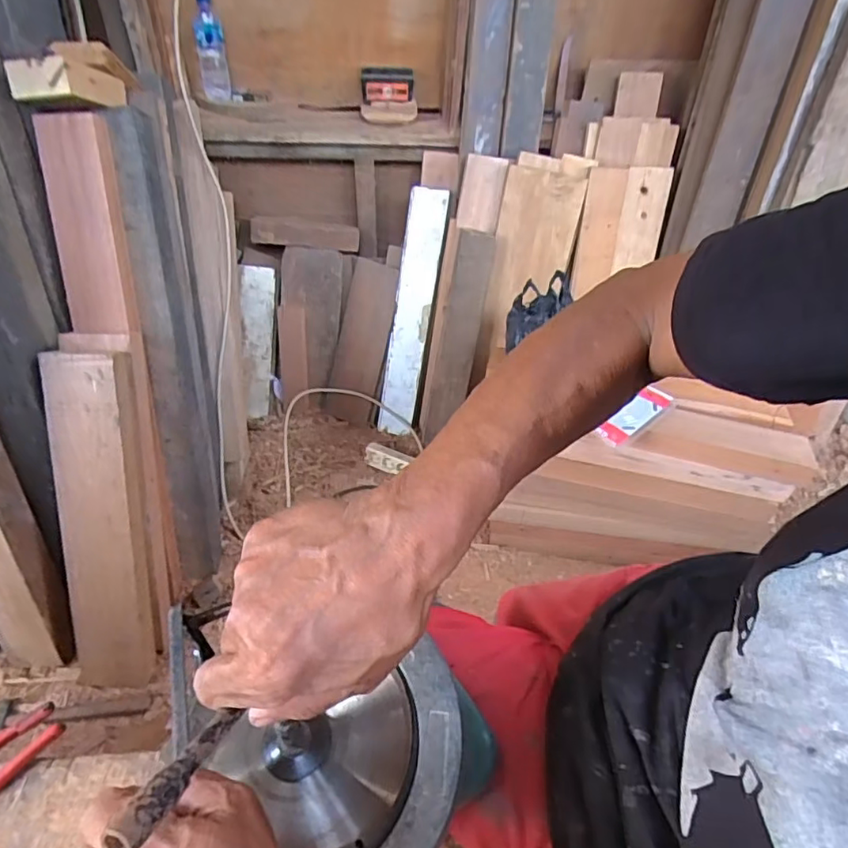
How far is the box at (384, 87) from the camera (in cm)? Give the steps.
Opposite edges: (361, 85), (414, 85)
Physical span ≈ 13.5 cm
Apparent span = 414 - 361 = 53 px
Focal length ≈ 560 px
Depth = focal length · physical span / apparent span = 560 · 13.5 / 53 = 142.6 cm
